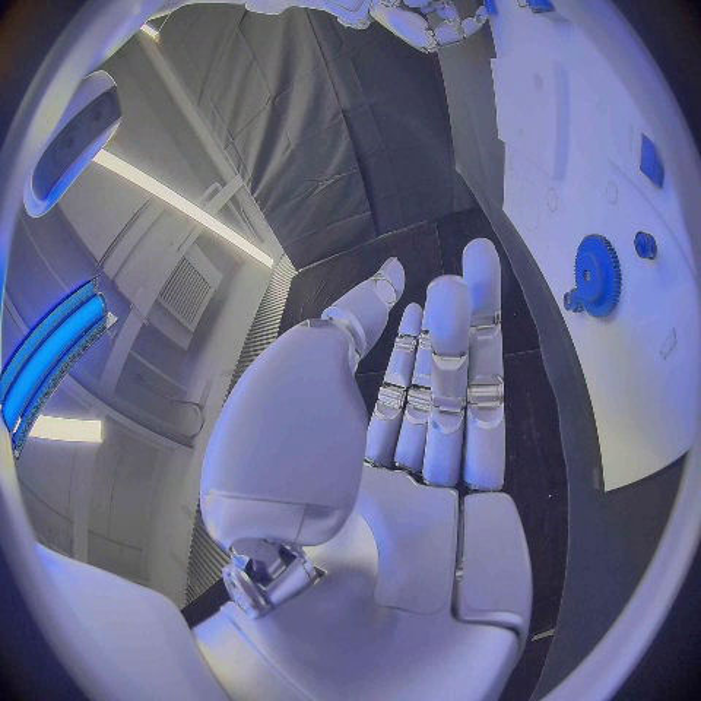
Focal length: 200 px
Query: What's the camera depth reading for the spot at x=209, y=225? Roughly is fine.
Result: 108 centimeters
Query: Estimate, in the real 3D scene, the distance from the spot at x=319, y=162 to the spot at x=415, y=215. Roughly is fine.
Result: 63 centimeters
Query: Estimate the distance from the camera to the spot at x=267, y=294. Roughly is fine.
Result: 153 centimeters
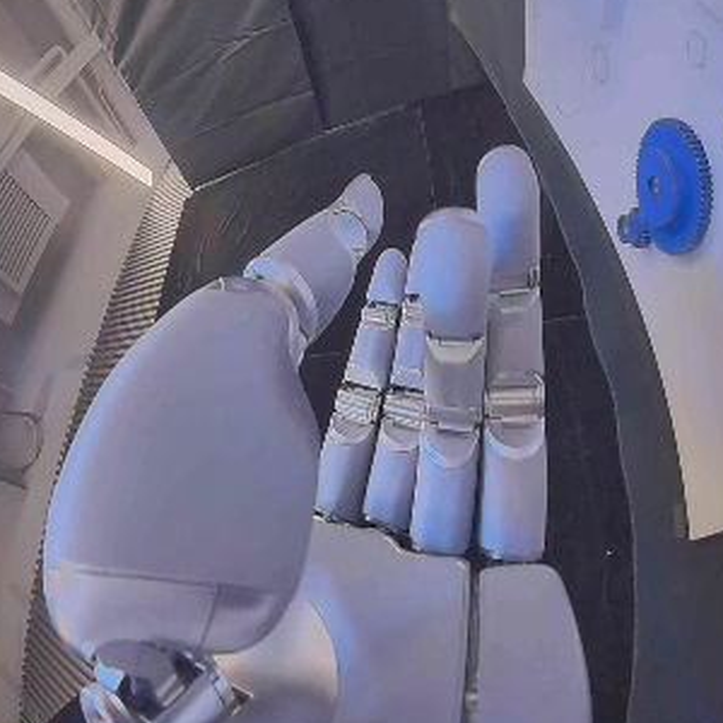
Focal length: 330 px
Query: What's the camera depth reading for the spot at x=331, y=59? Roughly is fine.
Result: 96 centimeters
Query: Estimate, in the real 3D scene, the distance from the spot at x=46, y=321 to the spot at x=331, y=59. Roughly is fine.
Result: 161 centimeters
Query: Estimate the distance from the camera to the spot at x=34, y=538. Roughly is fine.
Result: 85 centimeters
